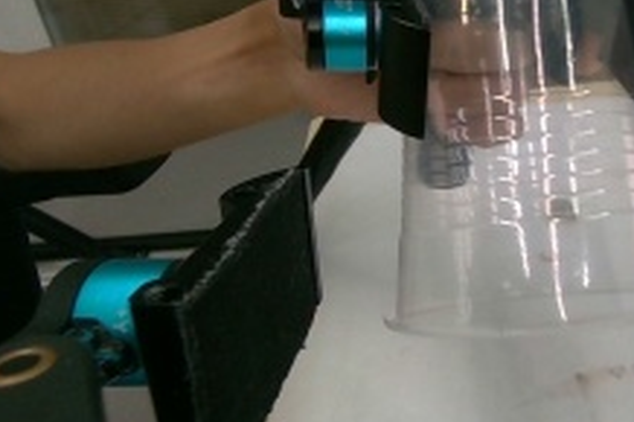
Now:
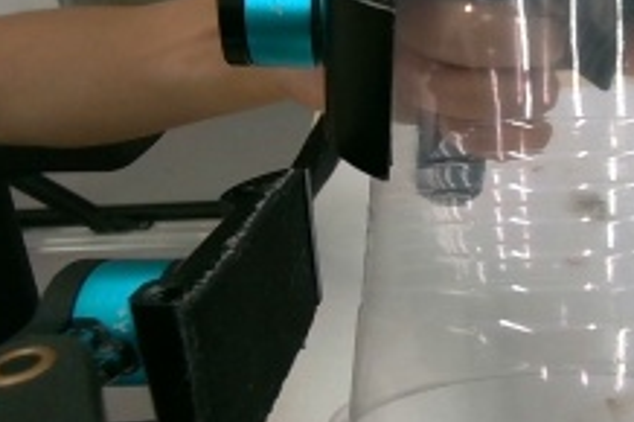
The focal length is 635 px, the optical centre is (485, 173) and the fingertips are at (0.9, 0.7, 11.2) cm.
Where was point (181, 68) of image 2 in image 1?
[202, 88]
